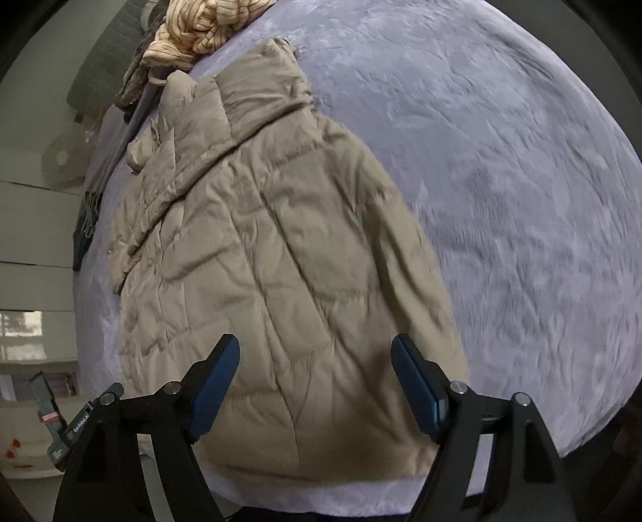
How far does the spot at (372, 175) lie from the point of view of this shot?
About 0.157 m.
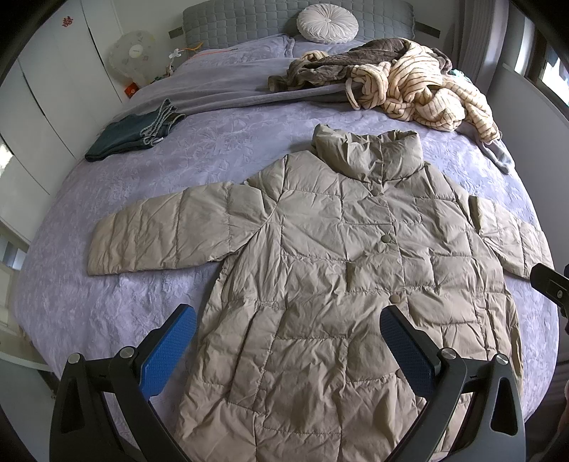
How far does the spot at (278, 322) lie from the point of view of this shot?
About 0.270 m.
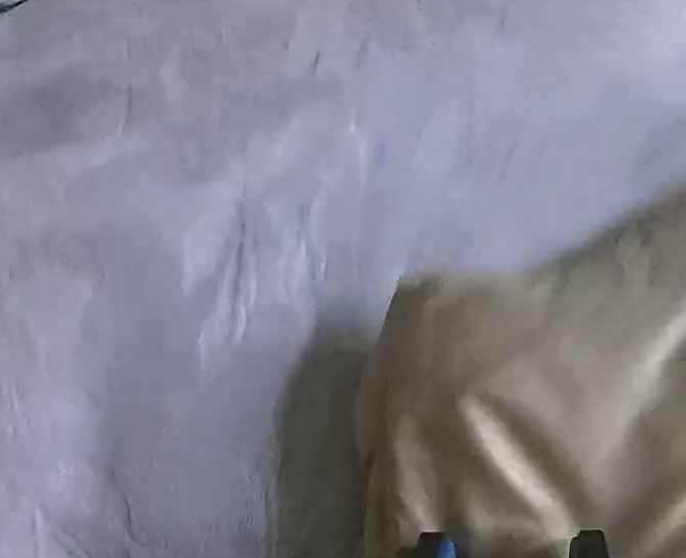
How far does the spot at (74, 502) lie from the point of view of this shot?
About 0.150 m.
